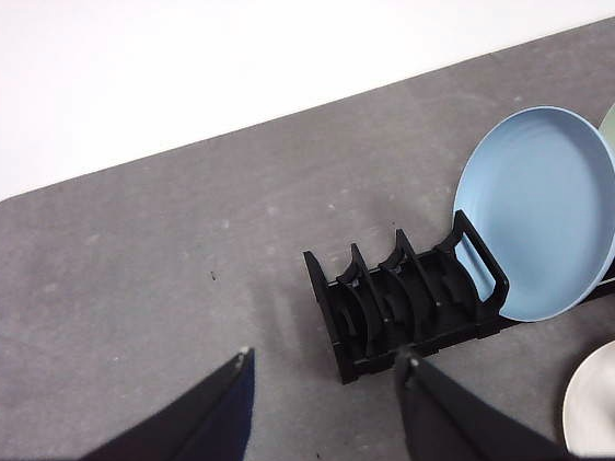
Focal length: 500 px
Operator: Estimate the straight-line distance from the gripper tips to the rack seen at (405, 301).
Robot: 41.0 cm.
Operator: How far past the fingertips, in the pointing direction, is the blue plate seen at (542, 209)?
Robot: 35.6 cm.
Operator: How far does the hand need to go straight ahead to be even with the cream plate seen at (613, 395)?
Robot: 26.9 cm.
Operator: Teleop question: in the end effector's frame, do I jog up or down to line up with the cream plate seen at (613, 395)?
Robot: Down.
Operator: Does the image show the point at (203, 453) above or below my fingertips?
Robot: Below.
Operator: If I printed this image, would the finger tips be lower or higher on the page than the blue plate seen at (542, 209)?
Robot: Lower.
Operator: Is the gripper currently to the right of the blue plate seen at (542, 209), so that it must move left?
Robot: No.
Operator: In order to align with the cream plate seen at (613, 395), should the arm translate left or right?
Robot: Right.
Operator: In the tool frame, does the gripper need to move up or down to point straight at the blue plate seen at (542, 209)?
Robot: Down.
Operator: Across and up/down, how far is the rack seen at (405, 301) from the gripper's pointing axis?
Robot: Right 8.6 cm, down 15.3 cm.
